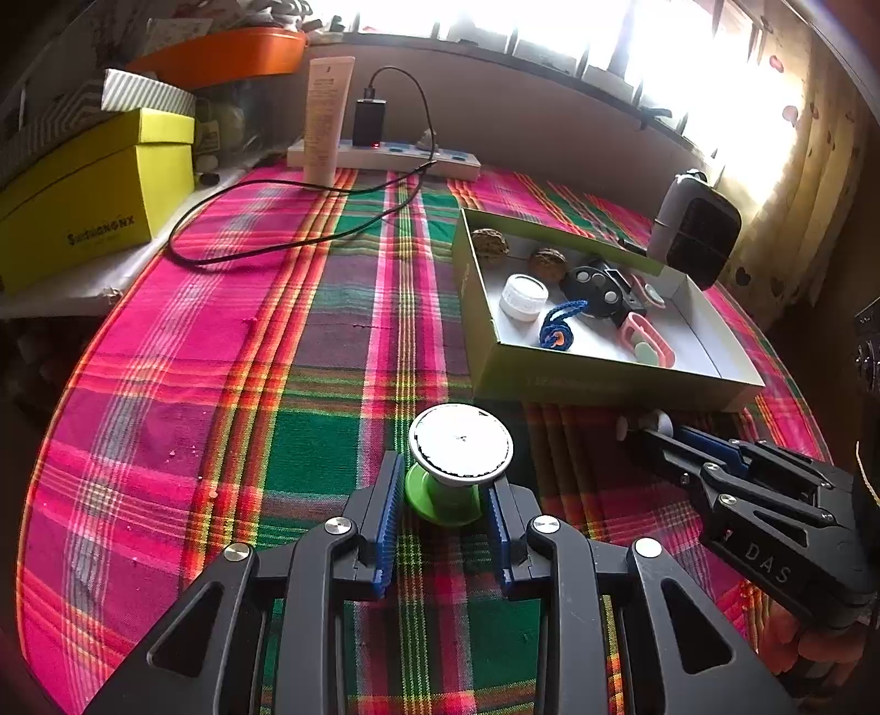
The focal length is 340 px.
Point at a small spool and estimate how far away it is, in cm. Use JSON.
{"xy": [462, 447], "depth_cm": 10.3}
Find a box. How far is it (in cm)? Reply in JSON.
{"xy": [619, 378], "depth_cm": 15.0}
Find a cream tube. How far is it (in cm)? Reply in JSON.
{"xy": [328, 122], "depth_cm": 24.6}
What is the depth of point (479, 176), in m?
0.420
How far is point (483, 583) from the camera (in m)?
0.105
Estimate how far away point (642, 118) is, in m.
0.448
